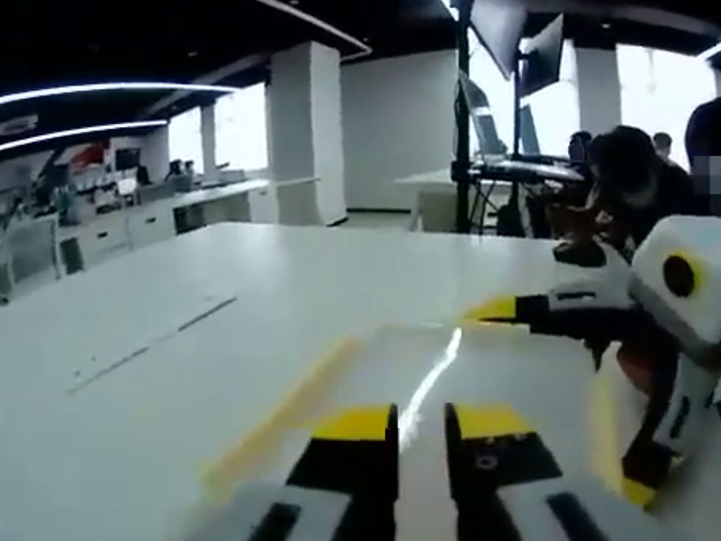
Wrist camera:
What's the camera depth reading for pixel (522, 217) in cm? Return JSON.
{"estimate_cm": 186}
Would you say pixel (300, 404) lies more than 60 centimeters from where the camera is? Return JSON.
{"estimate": false}
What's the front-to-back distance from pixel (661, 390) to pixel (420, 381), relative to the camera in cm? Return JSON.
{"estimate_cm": 14}
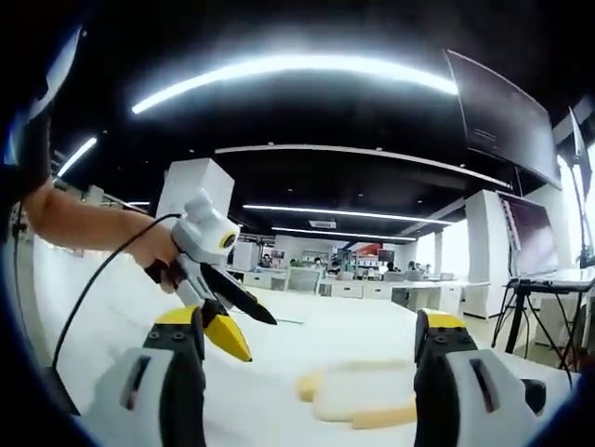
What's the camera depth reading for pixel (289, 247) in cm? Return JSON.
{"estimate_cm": 530}
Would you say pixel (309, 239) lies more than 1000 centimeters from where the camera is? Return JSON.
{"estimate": false}
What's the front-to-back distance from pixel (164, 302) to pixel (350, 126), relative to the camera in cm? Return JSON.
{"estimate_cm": 190}
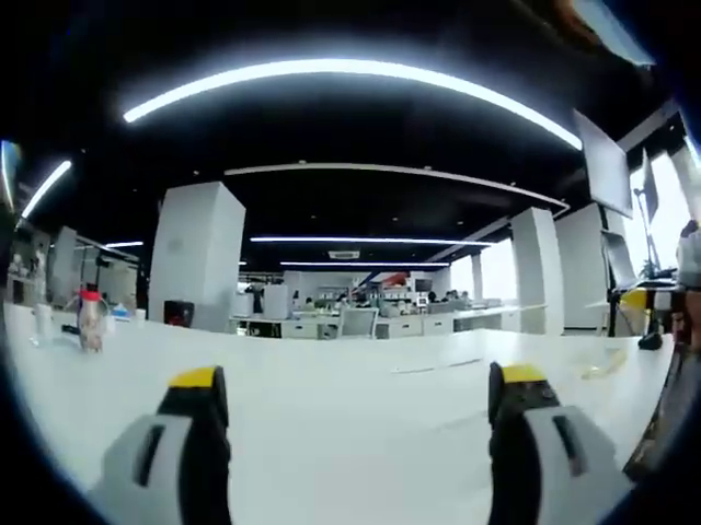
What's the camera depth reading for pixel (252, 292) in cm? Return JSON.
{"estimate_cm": 276}
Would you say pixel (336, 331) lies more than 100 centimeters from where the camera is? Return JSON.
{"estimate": true}
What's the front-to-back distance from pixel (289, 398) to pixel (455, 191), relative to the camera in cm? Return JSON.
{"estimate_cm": 303}
